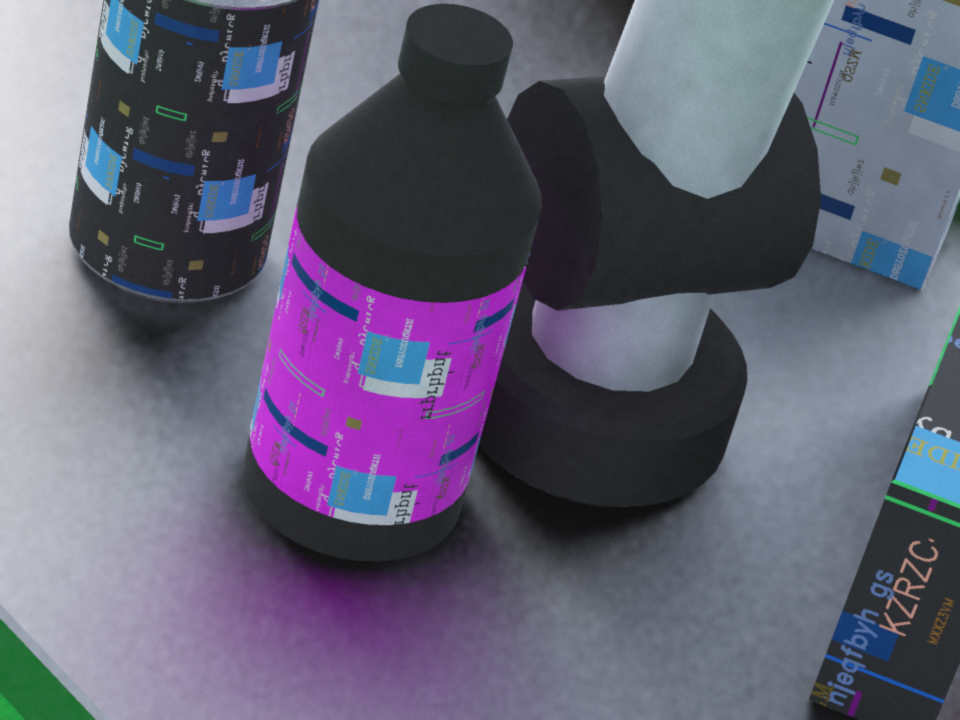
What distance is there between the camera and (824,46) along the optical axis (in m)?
1.071

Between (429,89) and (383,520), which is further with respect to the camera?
(383,520)

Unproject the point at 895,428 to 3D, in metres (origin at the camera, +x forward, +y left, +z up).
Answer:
(1.046, -0.139, -0.023)

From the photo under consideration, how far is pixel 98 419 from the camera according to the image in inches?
38.07

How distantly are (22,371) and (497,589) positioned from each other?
165 millimetres

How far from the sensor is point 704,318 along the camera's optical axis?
0.978m

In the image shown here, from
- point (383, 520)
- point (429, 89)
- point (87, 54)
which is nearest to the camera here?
point (429, 89)

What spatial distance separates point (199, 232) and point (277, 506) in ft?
0.348

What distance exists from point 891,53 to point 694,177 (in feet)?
0.559

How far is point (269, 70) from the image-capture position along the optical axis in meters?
0.967

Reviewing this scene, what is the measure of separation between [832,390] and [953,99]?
0.108 m

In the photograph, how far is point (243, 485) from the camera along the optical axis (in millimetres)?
957

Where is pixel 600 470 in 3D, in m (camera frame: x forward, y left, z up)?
(0.969, -0.037, -0.034)

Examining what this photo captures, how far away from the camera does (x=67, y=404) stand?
0.969 meters

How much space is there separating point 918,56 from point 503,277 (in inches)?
9.30

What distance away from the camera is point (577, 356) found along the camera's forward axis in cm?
97.0

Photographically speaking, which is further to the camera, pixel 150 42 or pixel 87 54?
pixel 87 54

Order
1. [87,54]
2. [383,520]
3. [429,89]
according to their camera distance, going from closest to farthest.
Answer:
1. [429,89]
2. [383,520]
3. [87,54]

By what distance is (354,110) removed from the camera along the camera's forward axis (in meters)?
0.890

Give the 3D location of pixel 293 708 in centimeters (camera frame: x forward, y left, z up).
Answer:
(88.8, 5.3, -9.9)

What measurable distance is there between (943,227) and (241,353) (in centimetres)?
25.7

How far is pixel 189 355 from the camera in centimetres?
100.0
